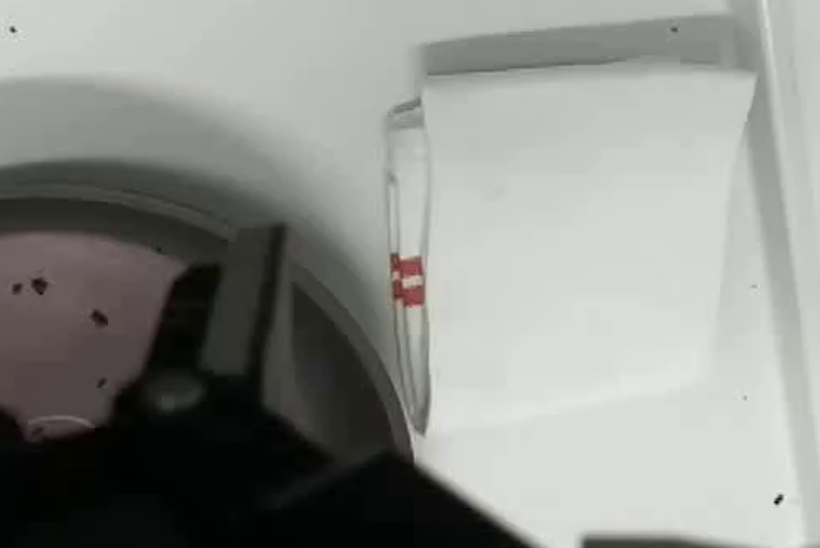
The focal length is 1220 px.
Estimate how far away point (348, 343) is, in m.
0.507
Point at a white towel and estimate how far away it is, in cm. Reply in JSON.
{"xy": [568, 162], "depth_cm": 53.8}
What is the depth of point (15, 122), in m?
0.501
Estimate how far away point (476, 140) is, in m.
0.525
